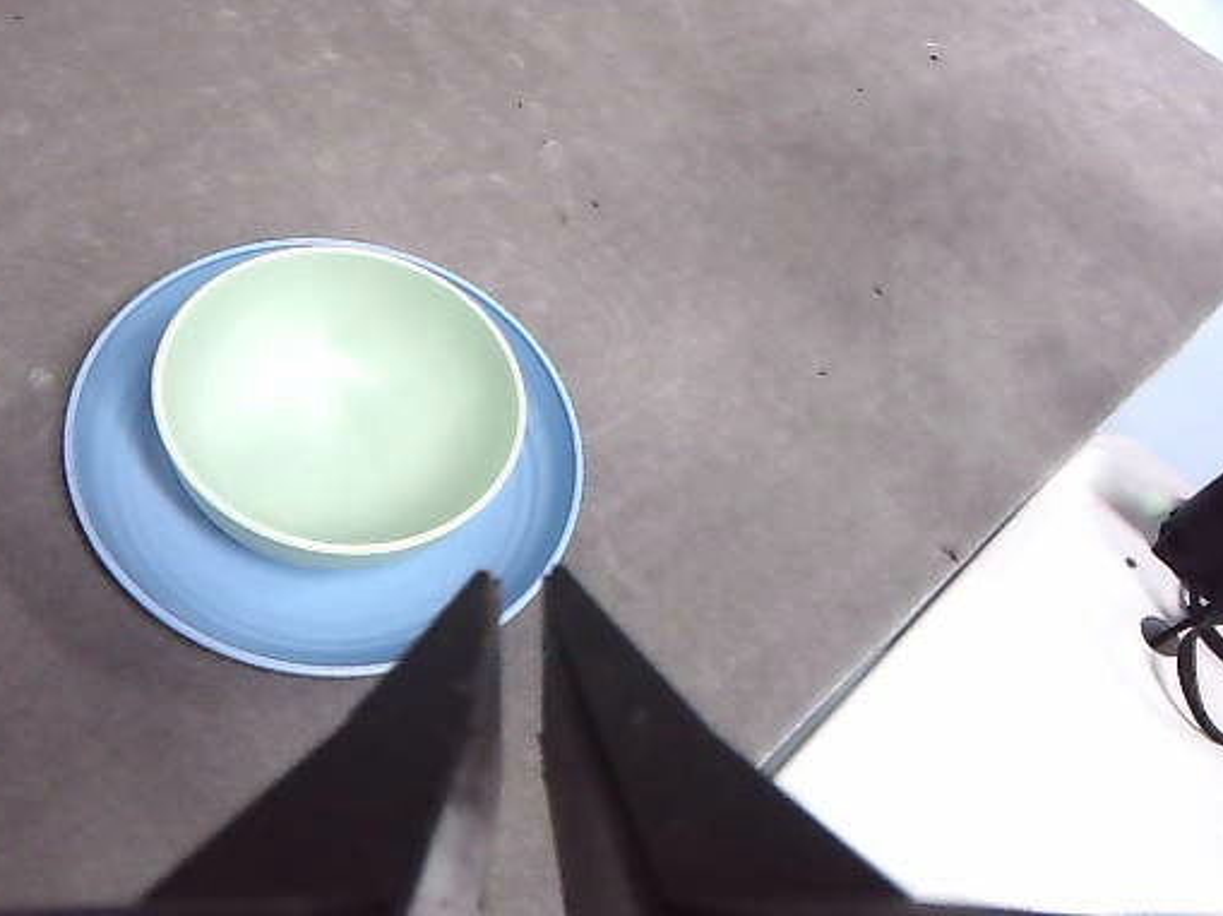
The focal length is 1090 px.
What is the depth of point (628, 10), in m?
0.700
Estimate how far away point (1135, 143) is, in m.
0.768
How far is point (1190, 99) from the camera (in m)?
0.828
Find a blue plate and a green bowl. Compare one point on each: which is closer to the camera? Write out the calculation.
Blue plate: at (308, 621), depth ≈ 39.6 cm
Green bowl: at (342, 397), depth ≈ 45.3 cm
Comparison: 39.6 < 45.3
Closer: blue plate
